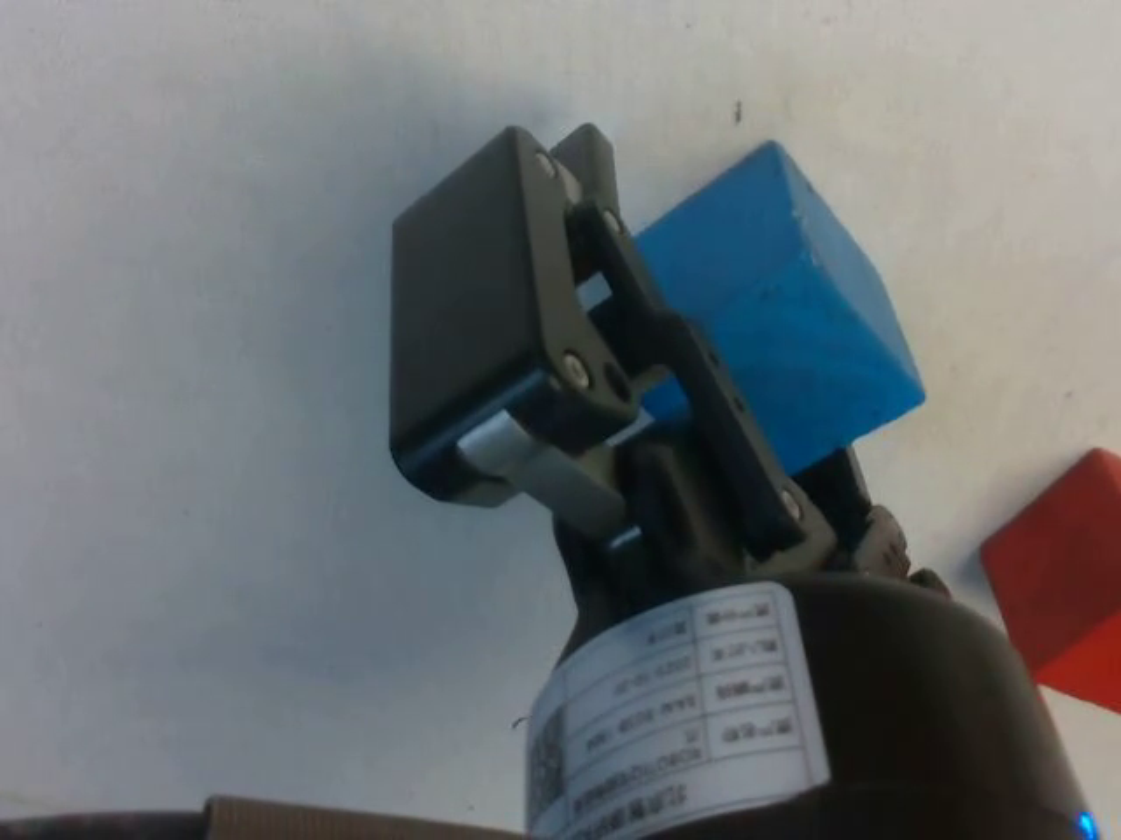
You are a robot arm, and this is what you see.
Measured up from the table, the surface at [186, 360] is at 0.0 cm.
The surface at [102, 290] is 0.0 cm above the table.
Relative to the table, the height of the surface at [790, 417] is 5.6 cm.
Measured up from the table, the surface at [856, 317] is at 5.5 cm.
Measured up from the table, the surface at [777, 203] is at 3.1 cm.
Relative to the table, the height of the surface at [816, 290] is 5.6 cm.
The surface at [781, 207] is 3.4 cm above the table.
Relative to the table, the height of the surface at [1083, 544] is 2.5 cm.
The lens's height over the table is 23.1 cm.
